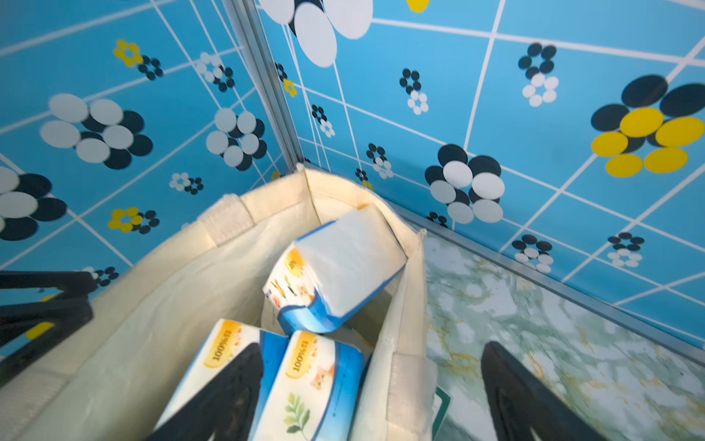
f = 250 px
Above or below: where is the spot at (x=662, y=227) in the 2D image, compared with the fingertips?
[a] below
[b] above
[b] above
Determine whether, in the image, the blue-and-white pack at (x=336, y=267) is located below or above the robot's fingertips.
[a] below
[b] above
[b] above
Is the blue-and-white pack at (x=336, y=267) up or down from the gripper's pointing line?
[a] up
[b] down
[b] down
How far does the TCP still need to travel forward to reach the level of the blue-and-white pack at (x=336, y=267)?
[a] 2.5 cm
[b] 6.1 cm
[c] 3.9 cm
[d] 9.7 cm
[d] 9.7 cm
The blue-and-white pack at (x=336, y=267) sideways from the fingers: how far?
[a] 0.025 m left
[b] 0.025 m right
[a] 0.025 m left
